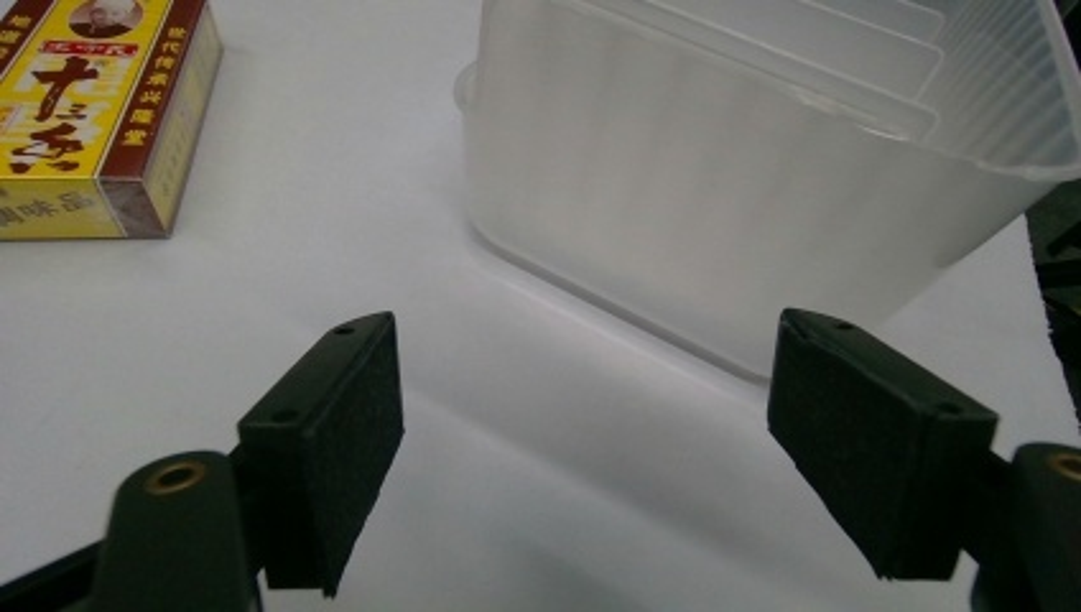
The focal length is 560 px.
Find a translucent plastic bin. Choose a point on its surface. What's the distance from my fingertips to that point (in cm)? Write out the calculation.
Where the fingertips would meet: pixel (583, 337), depth ≈ 11.2 cm
Translucent plastic bin: pixel (766, 179), depth ≈ 12.1 cm
Ahead = object depth - fingertip depth = 12.1 - 11.2 = 0.9 cm
Right of the fingertips ≈ 4.1 cm
Down from the fingertips ≈ -3.4 cm
Straight-line distance = √(ahead² + right² + down²) = √(0.9² + 4.1² + (-3.4)²) = 5.4 cm
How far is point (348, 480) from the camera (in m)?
0.075
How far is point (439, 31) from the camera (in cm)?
28.8
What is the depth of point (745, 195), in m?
0.126
